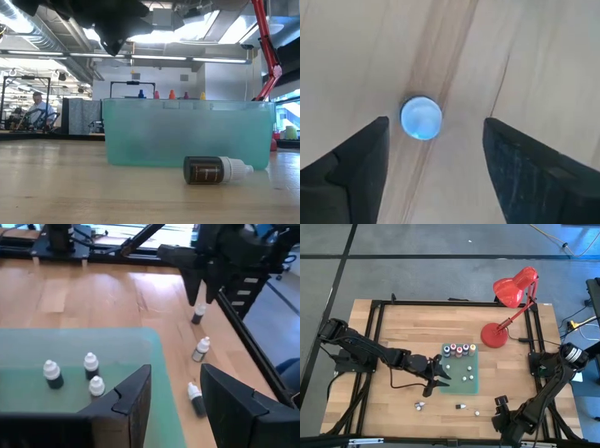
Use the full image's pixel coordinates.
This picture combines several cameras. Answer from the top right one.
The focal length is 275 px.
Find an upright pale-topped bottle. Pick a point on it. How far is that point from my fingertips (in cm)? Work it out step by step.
Where the fingertips would meet: at (437, 134), depth ≈ 10.9 cm
Upright pale-topped bottle: at (420, 117), depth ≈ 10.2 cm
Forward = object depth - fingertip depth = 10.2 - 10.9 = -0.7 cm
Right of the fingertips ≈ -0.7 cm
Down from the fingertips ≈ -0.8 cm
Total distance = √(forward² + right² + down²) = √((-0.7)² + (-0.7)² + (-0.8)²) = 1.3 cm
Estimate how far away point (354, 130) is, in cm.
14.3
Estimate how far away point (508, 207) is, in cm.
8.4
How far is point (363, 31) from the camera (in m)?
0.140
